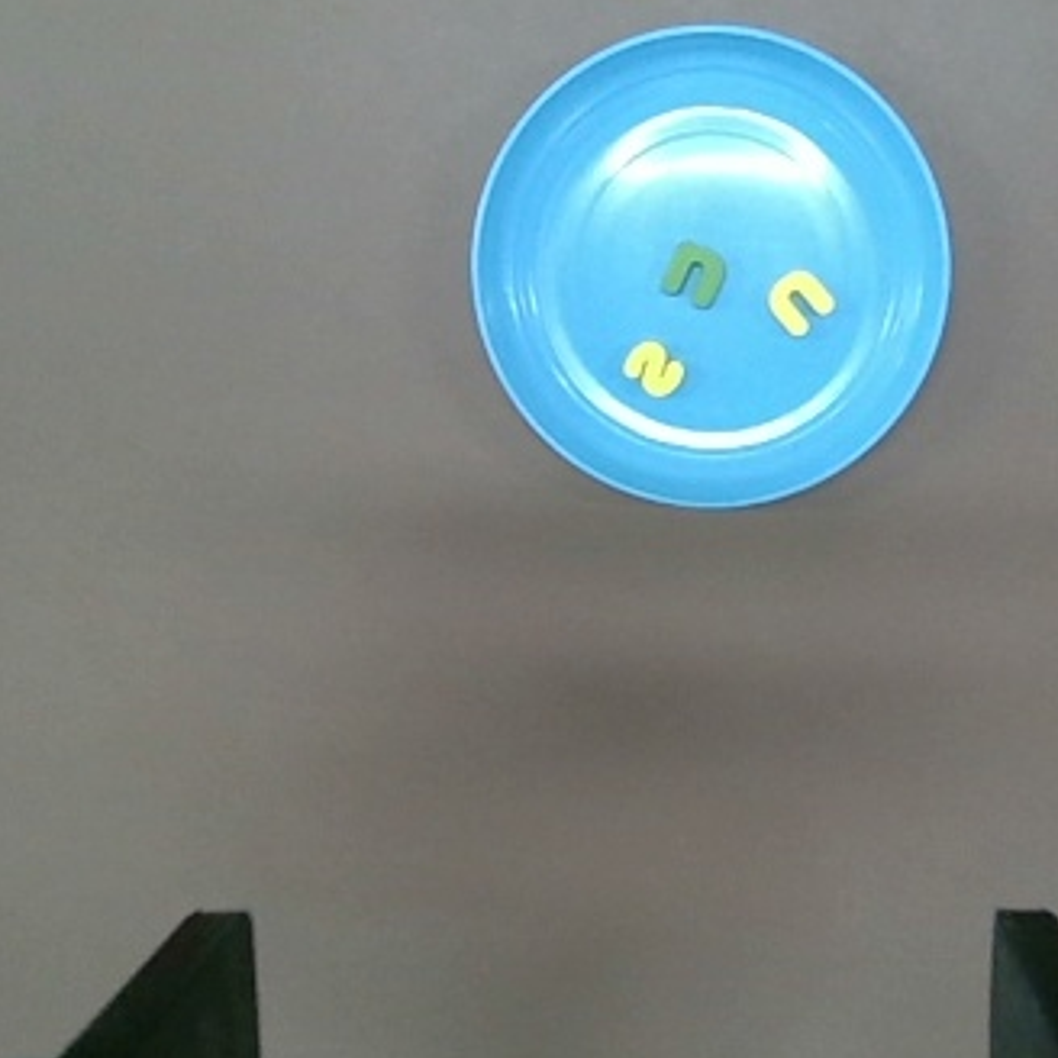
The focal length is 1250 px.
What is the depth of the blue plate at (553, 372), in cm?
51.4
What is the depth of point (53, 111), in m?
0.532
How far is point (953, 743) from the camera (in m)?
0.576
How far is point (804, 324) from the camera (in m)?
0.532
